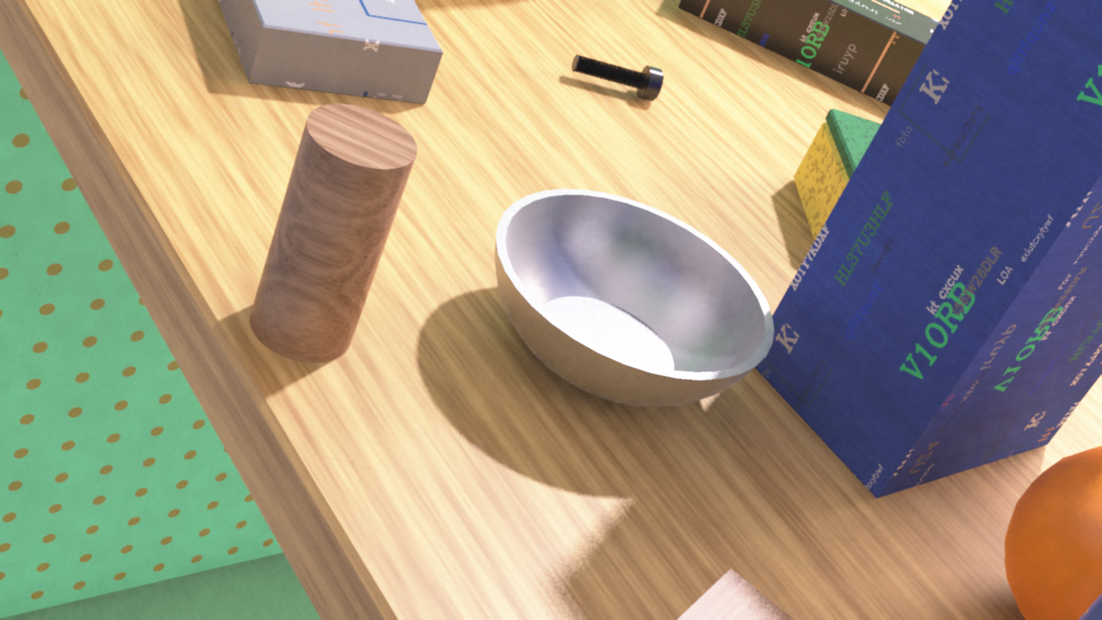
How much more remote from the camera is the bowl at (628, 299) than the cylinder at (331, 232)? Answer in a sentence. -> In this image, the bowl at (628, 299) is behind the cylinder at (331, 232) by roughly 4.0 inches.
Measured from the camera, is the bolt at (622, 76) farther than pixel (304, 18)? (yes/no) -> yes
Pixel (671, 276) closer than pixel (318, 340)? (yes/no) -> no
